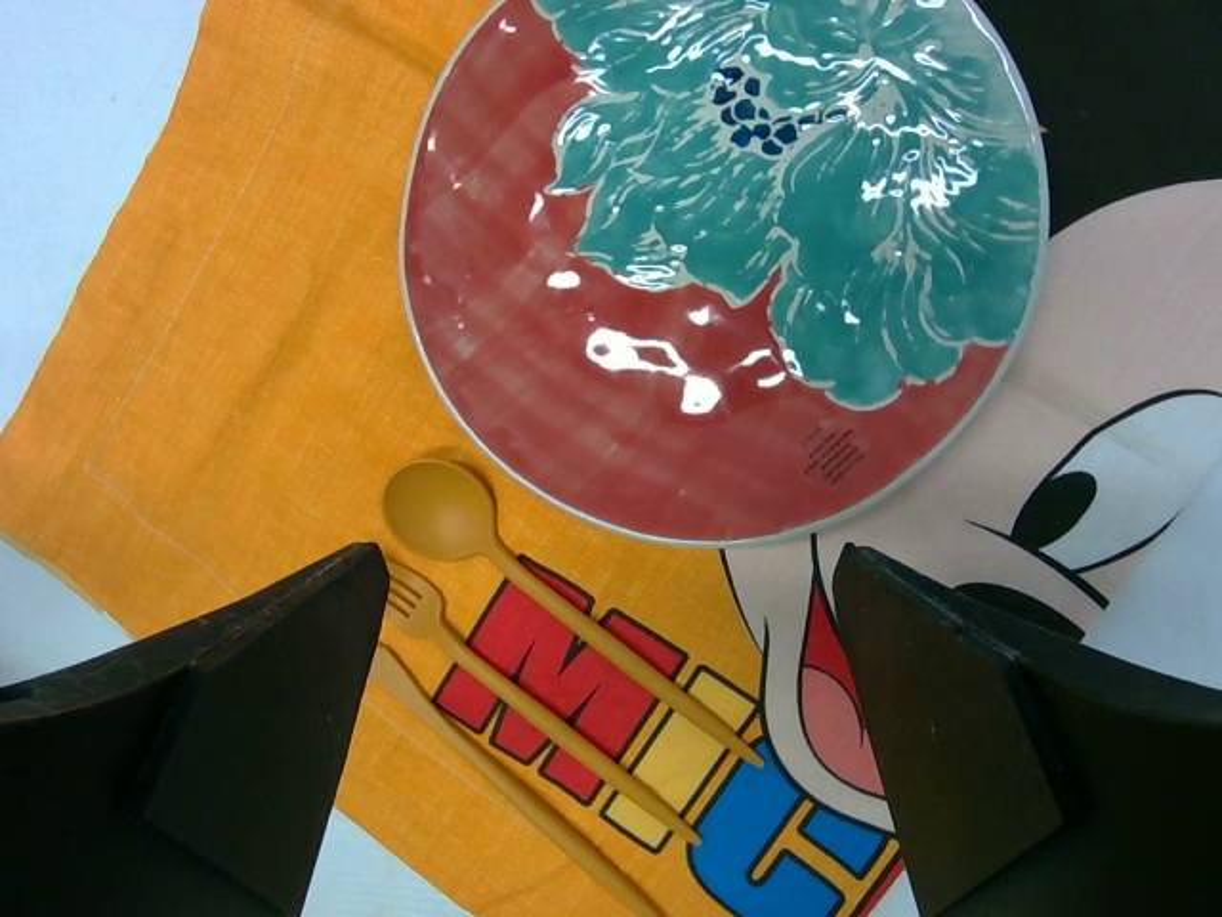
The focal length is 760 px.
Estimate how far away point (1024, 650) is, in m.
0.087
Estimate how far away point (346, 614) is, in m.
0.130
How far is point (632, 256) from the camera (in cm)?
27.3
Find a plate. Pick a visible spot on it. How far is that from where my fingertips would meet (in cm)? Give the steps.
Where the fingertips would meet: pixel (604, 561), depth ≈ 14.9 cm
Plate: pixel (728, 239), depth ≈ 26.6 cm
Forward = object depth - fingertip depth = 26.6 - 14.9 = 11.7 cm
Right of the fingertips ≈ 4.4 cm
Down from the fingertips ≈ -9.7 cm
Straight-line distance = sqrt(forward^2 + right^2 + down^2) = sqrt(11.7^2 + 4.4^2 + (-9.7)^2) = 15.8 cm
